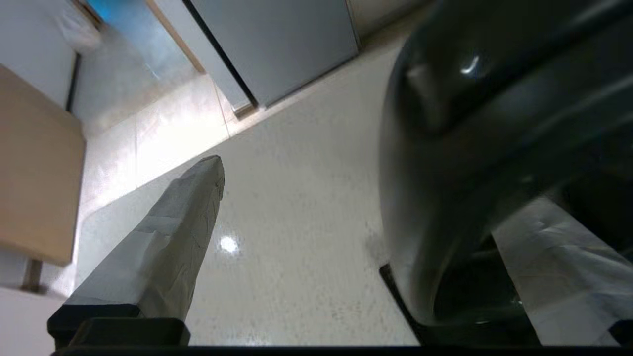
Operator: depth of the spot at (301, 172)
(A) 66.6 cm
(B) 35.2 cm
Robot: B
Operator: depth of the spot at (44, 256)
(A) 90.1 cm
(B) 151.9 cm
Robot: B
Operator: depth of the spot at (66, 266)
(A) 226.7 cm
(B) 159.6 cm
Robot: B
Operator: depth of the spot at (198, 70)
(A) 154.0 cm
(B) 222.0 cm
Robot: B
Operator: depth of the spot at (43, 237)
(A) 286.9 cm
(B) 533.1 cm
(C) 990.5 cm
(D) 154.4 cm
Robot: D
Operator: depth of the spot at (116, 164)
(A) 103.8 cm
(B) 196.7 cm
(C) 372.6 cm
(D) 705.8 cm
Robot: B
